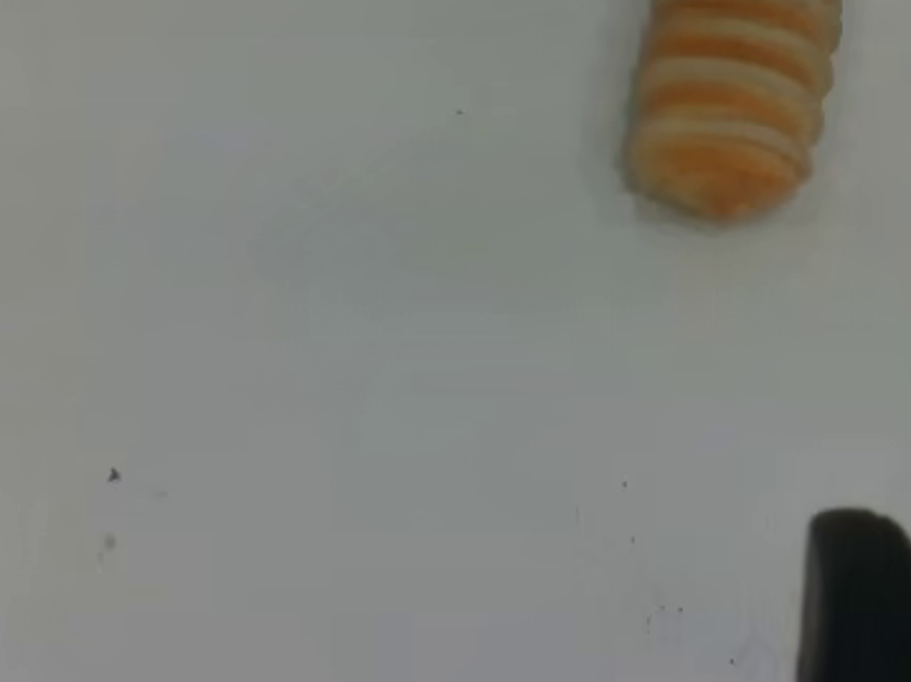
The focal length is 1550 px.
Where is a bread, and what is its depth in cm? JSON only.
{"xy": [744, 21], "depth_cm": 51.7}
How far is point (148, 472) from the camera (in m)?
0.474
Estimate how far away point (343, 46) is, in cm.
54.3
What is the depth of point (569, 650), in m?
0.463
